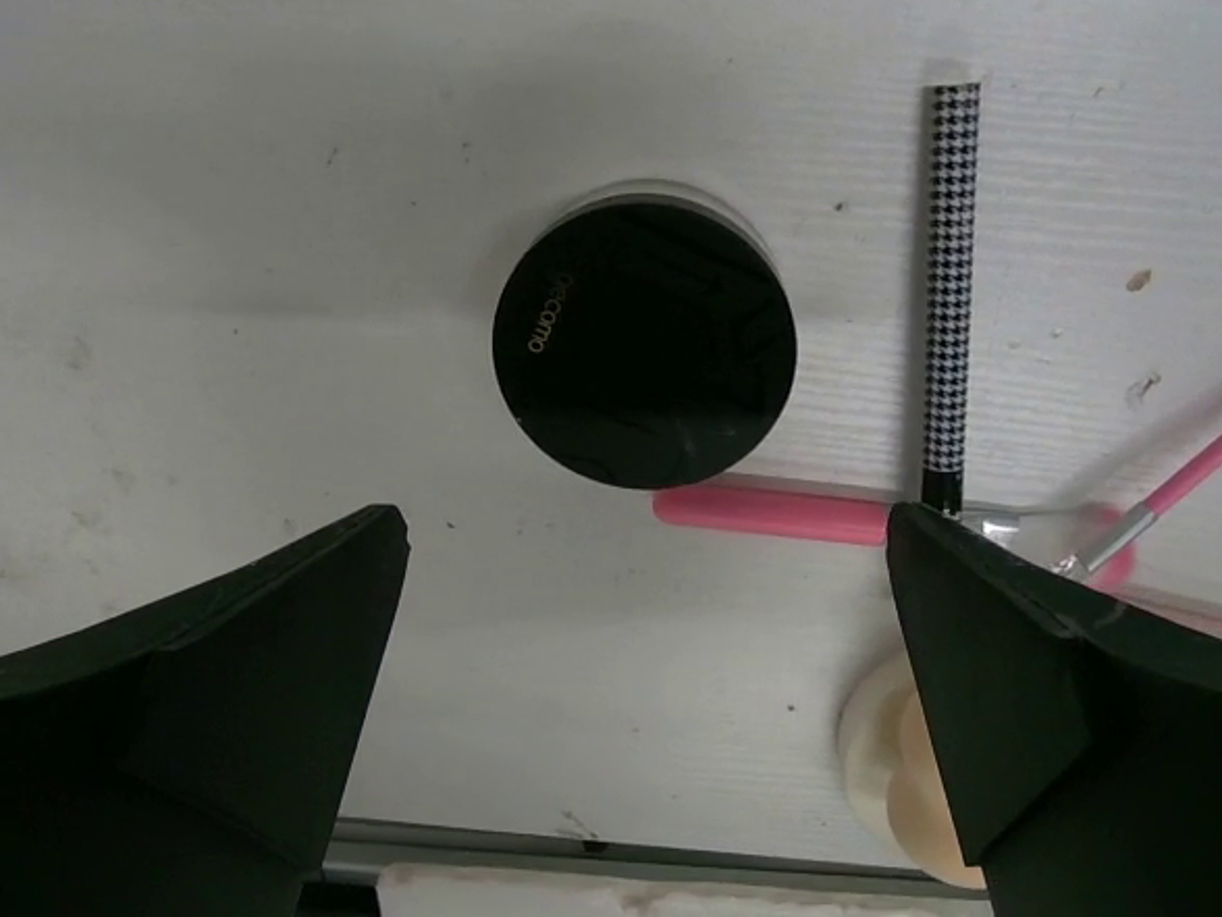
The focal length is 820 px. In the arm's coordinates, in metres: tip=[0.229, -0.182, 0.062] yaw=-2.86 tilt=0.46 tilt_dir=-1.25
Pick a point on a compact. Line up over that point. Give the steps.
Compact: pixel (647, 346)
Where the gripper would land: (646, 452)
Gap right in the picture ≈ 0.001 m
Gap up in the picture ≈ 0.024 m
Picture right, in the arm's axes = (cos(yaw), sin(yaw)) = (cos(-2.86), sin(-2.86)) = (-0.961, -0.278)
Picture up, in the arm's axes = (-sin(yaw), cos(yaw)) = (0.278, -0.961)
Move = gap right · picture right + gap up · picture up = 0.001 · (-0.961, -0.278) + 0.024 · (0.278, -0.961) = (0.006, -0.023) m
Target = tip + move = (0.229, -0.182) + (0.006, -0.023) = (0.235, -0.205) m
Length of the move = √(0.006² + (-0.023)²) = 0.024 m
Already lined up (within 0.02 m)? 0.024 ≥ 0.02, so no
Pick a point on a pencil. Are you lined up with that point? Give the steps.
Pencil: pixel (950, 294)
Where the gripper would land: (646, 452)
Gap right in the picture ≈ 0.066 m
Gap up in the picture ≈ 0.030 m
Picture right, in the arm's axes = (cos(yaw), sin(yaw)) = (cos(-2.86), sin(-2.86)) = (-0.961, -0.278)
Picture up, in the arm's axes = (-sin(yaw), cos(yaw)) = (0.278, -0.961)
Move = gap right · picture right + gap up · picture up = 0.066 · (-0.961, -0.278) + 0.030 · (0.278, -0.961) = (-0.055, -0.047) m
Target = tip + move = (0.229, -0.182) + (-0.055, -0.047) = (0.174, -0.229) m
Length of the move = √((-0.055)² + (-0.047)²) = 0.072 m
Lined up (within 0.02 m)? 0.072 ≥ 0.02, so no
